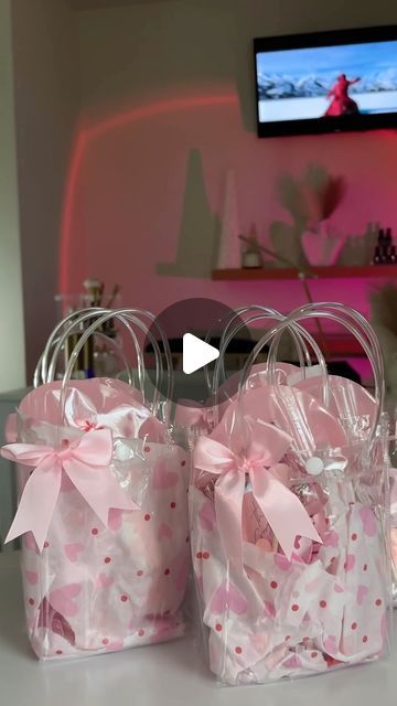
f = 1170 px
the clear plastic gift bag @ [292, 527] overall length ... 31 centimeters
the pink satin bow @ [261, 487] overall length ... 12 centimeters
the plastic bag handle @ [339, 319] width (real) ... 10 centimeters
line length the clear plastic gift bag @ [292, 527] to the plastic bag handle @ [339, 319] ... 20 centimeters
